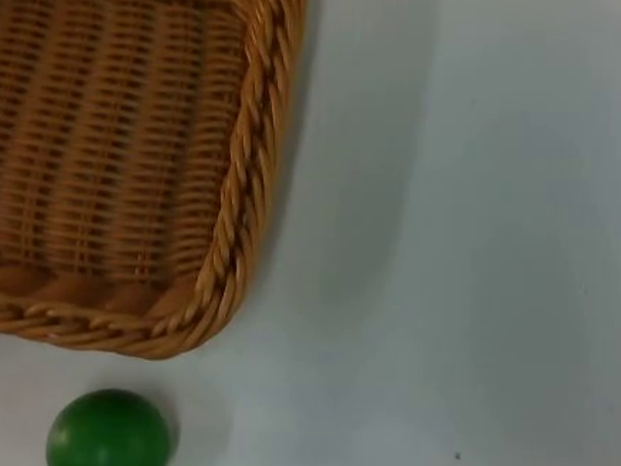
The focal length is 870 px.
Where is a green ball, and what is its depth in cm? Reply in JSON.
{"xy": [108, 443], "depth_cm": 31.9}
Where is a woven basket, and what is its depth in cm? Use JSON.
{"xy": [98, 94], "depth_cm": 37.0}
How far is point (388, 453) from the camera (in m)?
0.345
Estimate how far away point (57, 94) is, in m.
0.371
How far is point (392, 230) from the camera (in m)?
0.366
